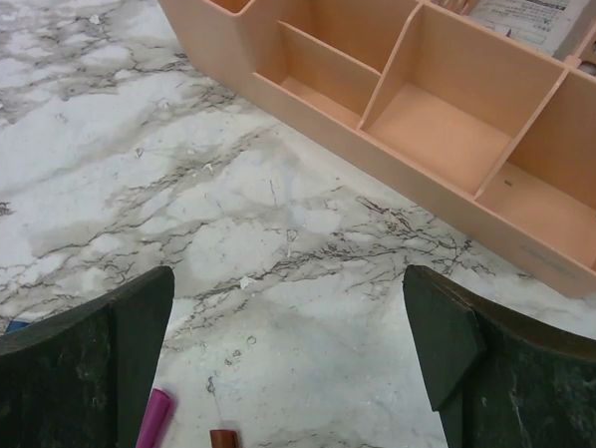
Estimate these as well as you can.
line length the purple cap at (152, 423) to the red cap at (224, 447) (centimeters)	5
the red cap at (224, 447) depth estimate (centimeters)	22
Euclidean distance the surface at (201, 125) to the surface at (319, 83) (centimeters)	9
